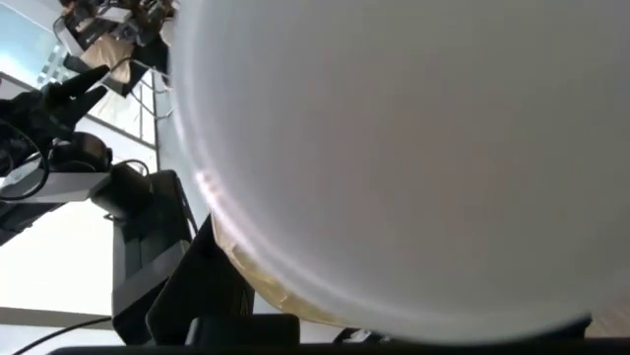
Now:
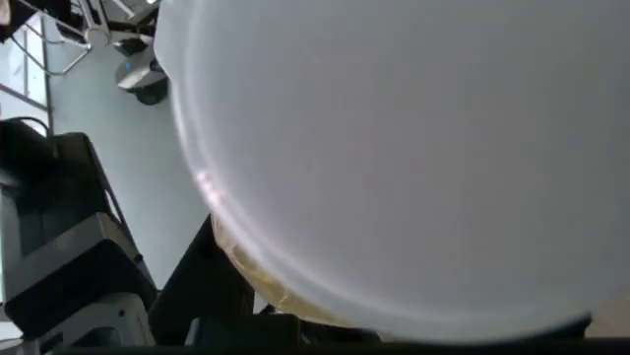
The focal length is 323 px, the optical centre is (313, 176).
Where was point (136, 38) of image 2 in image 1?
hidden
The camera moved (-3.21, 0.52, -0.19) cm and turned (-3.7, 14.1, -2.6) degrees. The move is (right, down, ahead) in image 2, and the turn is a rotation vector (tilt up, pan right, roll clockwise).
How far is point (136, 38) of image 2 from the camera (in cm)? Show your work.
Same point in image 1: hidden, so can't triangulate
Depth ~ 164.8 cm
